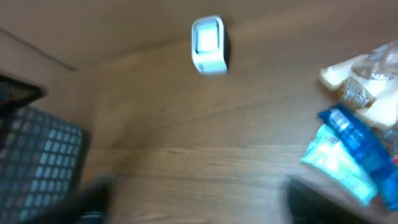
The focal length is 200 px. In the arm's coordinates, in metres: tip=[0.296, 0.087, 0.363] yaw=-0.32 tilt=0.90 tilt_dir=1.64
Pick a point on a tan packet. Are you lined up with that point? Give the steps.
Tan packet: pixel (354, 95)
Where the gripper would land if lowered straight down: (275, 191)
Error right in the image ≈ 0.166 m
Error up in the image ≈ 0.168 m
Image right, in the arm's axes = (cos(yaw), sin(yaw)) = (cos(-0.32), sin(-0.32)) = (0.949, -0.315)
Image up, in the arm's axes = (-sin(yaw), cos(yaw)) = (0.315, 0.949)
Move = error right × image right + error up × image up = 0.166 × (0.949, -0.315) + 0.168 × (0.315, 0.949) = (0.210, 0.107) m
Goal = tip + move = (0.296, 0.087) + (0.210, 0.107) = (0.506, 0.194) m
Distance to move = √(0.210² + 0.107²) = 0.236 m
Lined up (within 0.02 m)? 0.236 ≥ 0.02, so no
